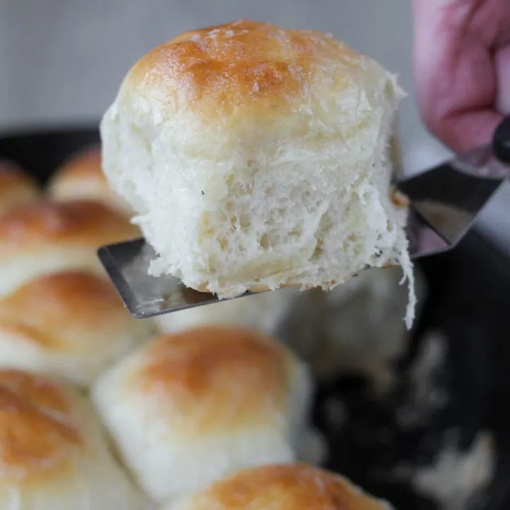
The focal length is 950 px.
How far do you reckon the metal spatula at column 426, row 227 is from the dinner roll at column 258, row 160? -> roughly 2.1 in
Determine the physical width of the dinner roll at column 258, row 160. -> roughly 2.7 in
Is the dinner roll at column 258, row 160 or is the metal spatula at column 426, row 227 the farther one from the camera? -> the metal spatula
